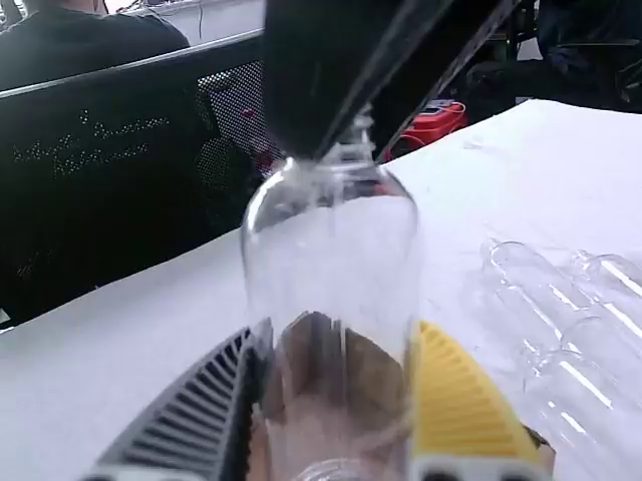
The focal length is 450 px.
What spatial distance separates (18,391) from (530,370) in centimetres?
38.4

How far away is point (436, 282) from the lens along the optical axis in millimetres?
368

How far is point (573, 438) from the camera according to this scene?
0.240 m

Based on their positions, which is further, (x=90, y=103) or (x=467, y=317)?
(x=90, y=103)

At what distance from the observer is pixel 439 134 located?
1.685 m

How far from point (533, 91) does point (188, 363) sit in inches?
67.66

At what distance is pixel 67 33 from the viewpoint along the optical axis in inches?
27.86

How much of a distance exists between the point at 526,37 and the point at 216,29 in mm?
1300

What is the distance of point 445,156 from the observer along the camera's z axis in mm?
572

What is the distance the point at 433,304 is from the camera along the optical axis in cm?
34.7

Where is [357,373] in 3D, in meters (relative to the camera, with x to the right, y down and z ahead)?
(0.009, 0.033, 0.111)

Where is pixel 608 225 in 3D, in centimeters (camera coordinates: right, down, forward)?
(24.3, -1.3, 38.6)

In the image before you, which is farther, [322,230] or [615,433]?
[615,433]

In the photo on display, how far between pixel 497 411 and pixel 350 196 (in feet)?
0.173

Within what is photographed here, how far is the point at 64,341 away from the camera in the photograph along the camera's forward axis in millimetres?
407

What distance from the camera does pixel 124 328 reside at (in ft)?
1.326

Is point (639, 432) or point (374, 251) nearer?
point (374, 251)
